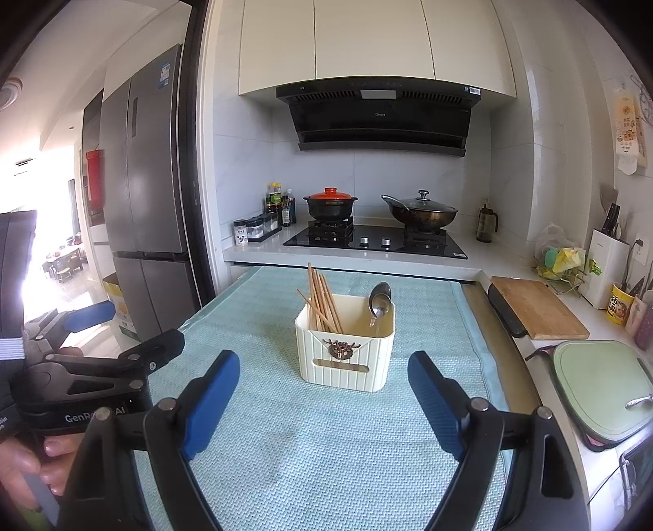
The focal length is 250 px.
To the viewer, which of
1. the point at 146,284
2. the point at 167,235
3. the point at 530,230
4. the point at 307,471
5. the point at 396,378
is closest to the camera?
the point at 307,471

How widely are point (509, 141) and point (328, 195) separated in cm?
92.4

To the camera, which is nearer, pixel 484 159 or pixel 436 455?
pixel 436 455

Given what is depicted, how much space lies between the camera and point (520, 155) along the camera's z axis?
0.706m

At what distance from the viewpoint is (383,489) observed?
0.800 ft

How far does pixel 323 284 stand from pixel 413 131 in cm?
99.4

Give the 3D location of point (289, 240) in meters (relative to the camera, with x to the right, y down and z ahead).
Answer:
(-0.146, -0.183, 1.082)

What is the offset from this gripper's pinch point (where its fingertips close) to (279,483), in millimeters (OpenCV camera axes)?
(-59, 234, 126)

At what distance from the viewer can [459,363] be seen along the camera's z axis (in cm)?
45.0

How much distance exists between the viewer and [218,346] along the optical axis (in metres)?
0.536

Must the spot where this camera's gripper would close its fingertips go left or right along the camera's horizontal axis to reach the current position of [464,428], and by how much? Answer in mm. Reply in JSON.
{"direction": "right", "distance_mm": 50}

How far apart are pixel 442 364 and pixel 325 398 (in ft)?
0.818

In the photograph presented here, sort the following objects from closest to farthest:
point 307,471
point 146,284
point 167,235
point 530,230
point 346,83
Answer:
point 307,471 < point 530,230 < point 346,83 < point 167,235 < point 146,284

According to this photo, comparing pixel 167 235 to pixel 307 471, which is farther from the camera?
pixel 167 235

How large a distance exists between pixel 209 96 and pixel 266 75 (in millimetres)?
300

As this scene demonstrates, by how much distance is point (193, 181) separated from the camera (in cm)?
83.8

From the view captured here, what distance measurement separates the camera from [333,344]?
37.9cm

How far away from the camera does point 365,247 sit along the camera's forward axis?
96.5cm

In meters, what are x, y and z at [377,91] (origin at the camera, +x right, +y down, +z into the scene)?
(0.234, -0.810, 0.816)

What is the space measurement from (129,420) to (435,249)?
105.1 centimetres

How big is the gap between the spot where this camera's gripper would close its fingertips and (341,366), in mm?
294

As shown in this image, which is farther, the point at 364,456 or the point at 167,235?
the point at 167,235

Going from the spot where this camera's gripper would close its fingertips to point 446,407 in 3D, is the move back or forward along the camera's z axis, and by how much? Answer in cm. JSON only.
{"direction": "back", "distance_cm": 5.0}

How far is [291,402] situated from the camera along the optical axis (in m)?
0.399

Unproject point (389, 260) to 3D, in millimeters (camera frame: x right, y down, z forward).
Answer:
(232, -78, 852)

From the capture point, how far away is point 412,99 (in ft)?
2.814

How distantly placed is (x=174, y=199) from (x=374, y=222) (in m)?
1.035
